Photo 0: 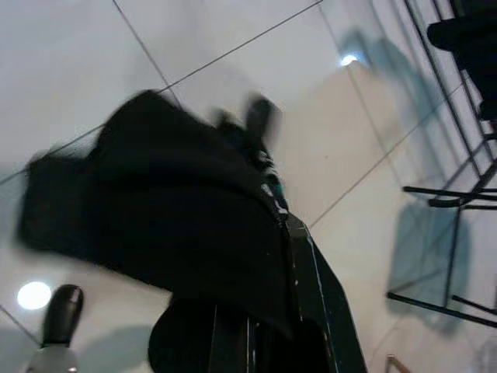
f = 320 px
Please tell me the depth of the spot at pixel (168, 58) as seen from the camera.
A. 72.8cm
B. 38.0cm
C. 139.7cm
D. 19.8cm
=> A
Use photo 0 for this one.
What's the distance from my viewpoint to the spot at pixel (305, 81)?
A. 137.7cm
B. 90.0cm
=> B
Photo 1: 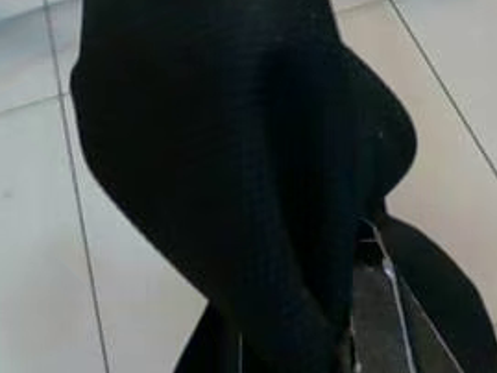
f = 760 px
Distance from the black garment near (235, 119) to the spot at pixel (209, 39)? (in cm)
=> 0.8cm
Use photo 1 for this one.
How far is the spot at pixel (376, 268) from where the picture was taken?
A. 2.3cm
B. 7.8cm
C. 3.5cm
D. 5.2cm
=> B
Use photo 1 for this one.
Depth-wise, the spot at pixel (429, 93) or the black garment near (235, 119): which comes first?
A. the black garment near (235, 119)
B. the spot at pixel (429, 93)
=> A
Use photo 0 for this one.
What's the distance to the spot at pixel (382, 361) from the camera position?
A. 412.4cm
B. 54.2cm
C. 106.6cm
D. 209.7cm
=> C
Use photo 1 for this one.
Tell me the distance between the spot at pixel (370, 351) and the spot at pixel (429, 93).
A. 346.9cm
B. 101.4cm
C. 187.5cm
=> B
